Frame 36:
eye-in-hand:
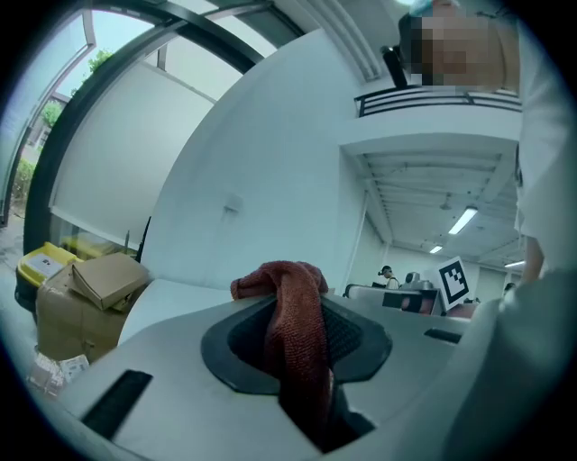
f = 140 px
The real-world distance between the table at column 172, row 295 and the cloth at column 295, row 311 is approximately 671 millimeters.
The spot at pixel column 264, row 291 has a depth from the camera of 101 millimeters.
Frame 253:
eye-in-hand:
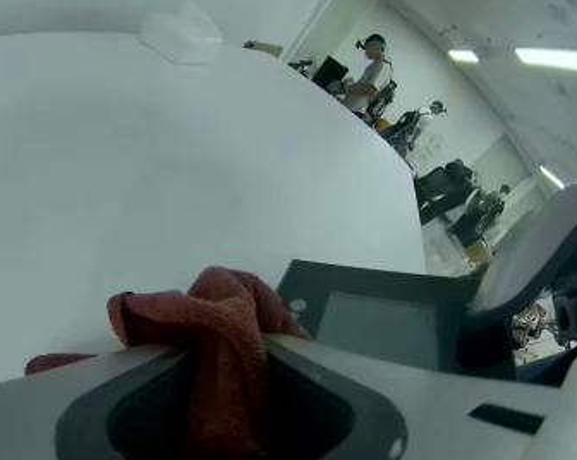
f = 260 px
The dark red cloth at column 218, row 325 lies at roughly 94 millimeters from the camera.
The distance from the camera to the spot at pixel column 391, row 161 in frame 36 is 1513 millimeters.
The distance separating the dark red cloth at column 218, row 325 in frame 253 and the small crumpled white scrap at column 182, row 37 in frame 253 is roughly 388 millimeters.
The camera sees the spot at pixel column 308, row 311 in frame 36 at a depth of 83 millimeters.
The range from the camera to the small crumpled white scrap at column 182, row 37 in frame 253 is 290 millimeters.
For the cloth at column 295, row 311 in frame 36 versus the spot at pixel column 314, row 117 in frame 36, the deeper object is the spot at pixel column 314, row 117 in frame 36.
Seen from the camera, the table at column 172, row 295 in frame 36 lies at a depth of 437 millimeters.
